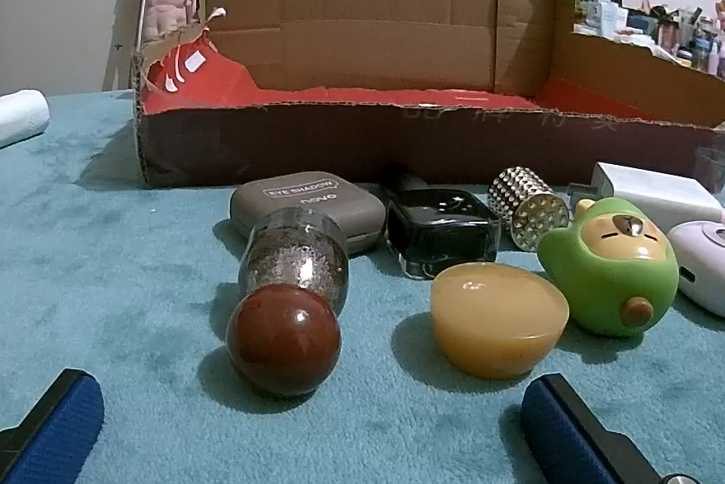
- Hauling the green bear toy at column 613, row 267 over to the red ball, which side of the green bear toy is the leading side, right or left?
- Left
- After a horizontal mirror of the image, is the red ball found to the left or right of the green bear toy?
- Right
